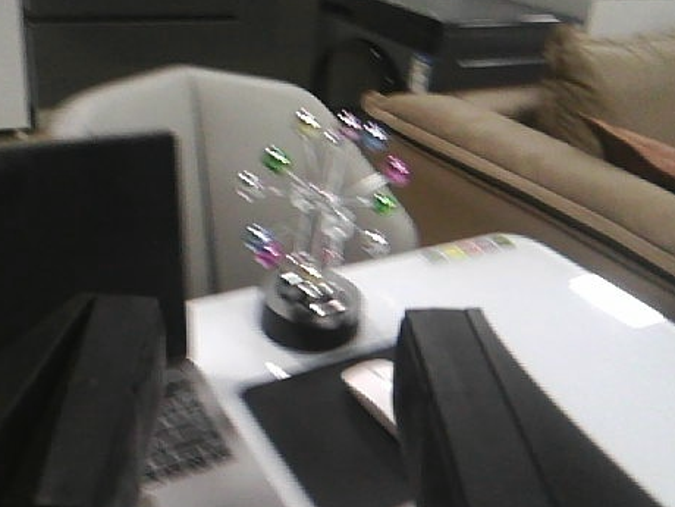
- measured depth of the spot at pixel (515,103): 1876 mm
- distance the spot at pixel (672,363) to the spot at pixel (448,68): 1267 mm
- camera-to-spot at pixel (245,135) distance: 917 mm
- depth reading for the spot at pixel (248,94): 916 mm
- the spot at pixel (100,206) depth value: 554 mm
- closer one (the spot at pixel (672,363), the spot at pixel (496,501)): the spot at pixel (496,501)
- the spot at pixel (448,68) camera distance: 1874 mm
